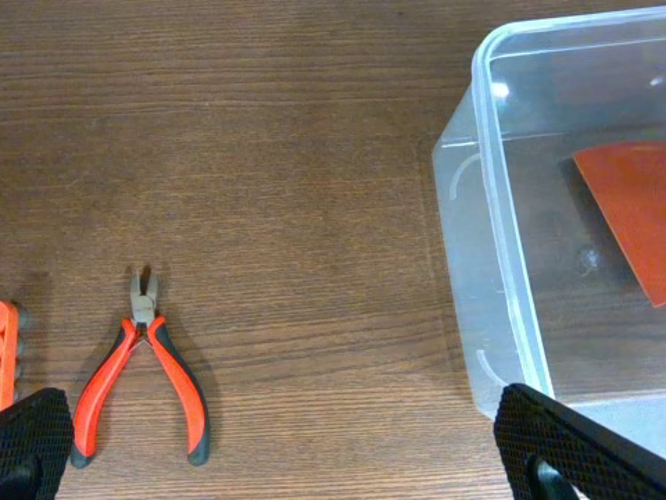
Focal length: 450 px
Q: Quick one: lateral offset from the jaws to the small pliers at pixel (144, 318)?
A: 8.1 cm left
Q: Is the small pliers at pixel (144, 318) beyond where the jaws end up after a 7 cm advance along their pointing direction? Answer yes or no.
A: yes
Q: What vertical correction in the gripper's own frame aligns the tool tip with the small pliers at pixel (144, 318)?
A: 7.5 cm down
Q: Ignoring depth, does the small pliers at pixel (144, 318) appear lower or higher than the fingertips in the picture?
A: higher
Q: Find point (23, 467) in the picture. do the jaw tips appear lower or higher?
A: higher
